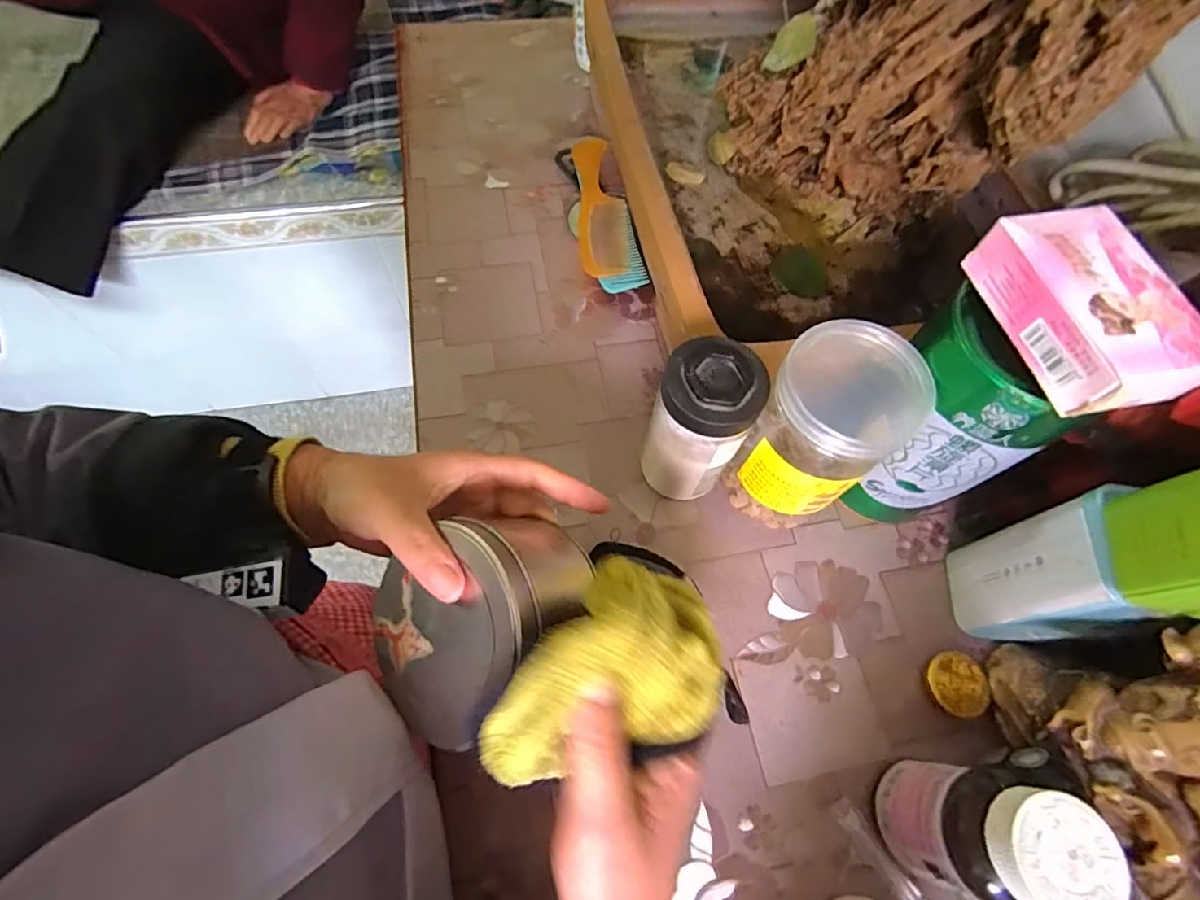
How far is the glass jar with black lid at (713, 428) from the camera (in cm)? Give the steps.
Edge pixels: (736, 341), (659, 495)
True size ~ 12.1 cm
Size in pixels = sqrt((736 - 659)**2 + (495 - 341)**2) = 172 px
Focal length ~ 540 px
Distance from the camera = focal length * true size / size in pixels = 540 * 12.1 / 172 = 38.0 cm
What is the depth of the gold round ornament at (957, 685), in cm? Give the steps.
Edge pixels: (957, 650), (957, 718)
True size ~ 4.6 cm
Size in pixels = 718 - 650 = 68 px
Distance from the camera = focal length * true size / size in pixels = 540 * 4.6 / 68 = 36.5 cm
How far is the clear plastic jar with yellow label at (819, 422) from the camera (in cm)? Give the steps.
Edge pixels: (878, 324), (771, 526)
True size ~ 15.7 cm
Size in pixels = sqrt((878 - 771)**2 + (526 - 324)**2) = 229 px
Distance from the camera = focal length * true size / size in pixels = 540 * 15.7 / 229 = 37.0 cm
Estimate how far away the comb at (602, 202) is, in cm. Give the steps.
Edge pixels: (596, 137), (604, 277)
True size ~ 13.9 cm
Size in pixels = sqrt((604 - 596)**2 + (277 - 137)**2) = 140 px
Distance from the camera = focal length * true size / size in pixels = 540 * 13.9 / 140 = 53.6 cm
